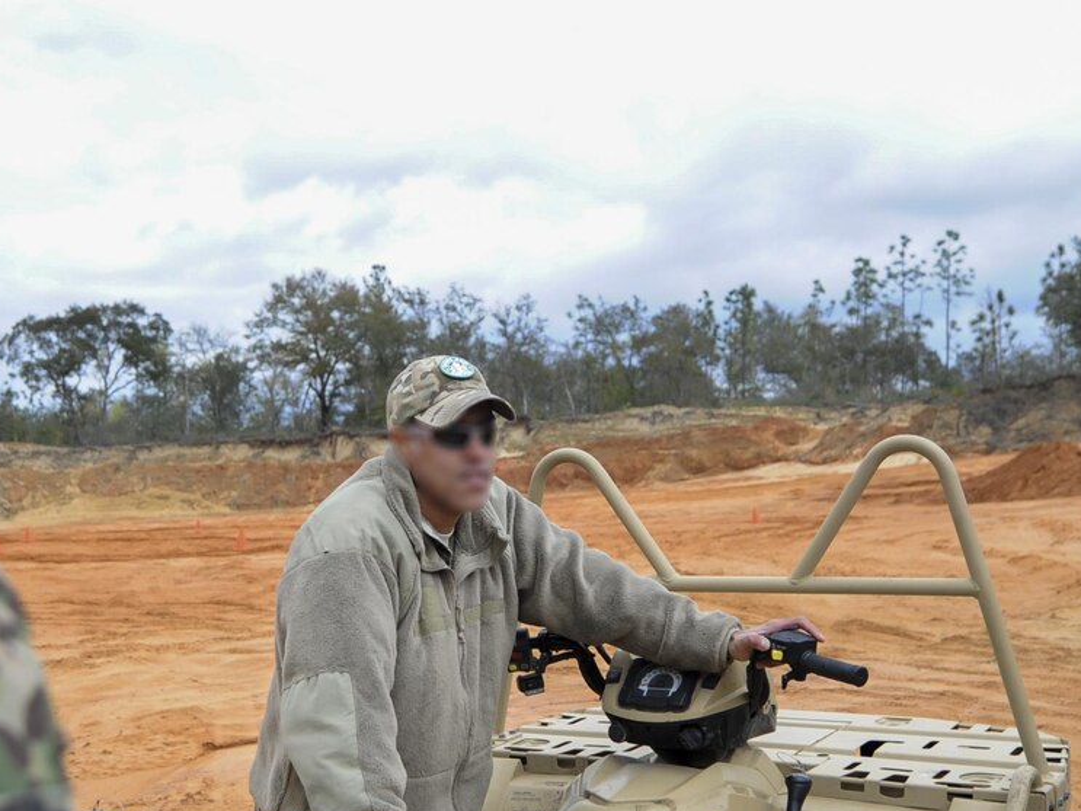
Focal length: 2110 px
In this image, the depth of the instructor in gray fleece near (434, 635) is roughly 304cm.
Judging by eye, the atv roll bar near (844, 583) is 313cm from the camera.
From where the picture was taken, the surface at (434, 740) is about 303cm away.
The surface at (335, 618) is at a depth of 288cm.
The surface at (330, 629) is at a depth of 288cm.
